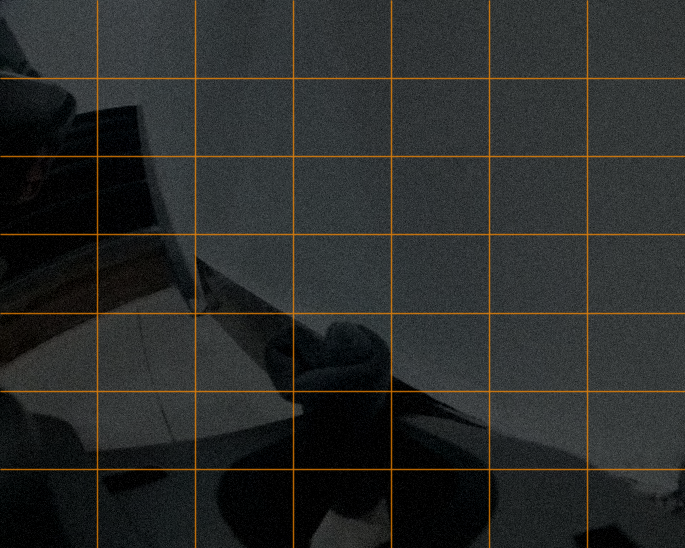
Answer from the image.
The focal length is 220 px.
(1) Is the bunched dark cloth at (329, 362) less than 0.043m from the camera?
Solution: No.
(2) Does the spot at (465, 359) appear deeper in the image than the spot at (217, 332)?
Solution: No.
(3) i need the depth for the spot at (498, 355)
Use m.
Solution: 0.080m.
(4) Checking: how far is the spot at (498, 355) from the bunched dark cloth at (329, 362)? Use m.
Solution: 0.080m.
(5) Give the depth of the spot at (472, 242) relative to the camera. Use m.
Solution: 0.079m.
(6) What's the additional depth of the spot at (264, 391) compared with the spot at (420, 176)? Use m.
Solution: 0.128m.
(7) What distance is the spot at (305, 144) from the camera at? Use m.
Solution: 0.132m.
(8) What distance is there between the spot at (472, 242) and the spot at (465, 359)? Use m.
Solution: 0.058m.
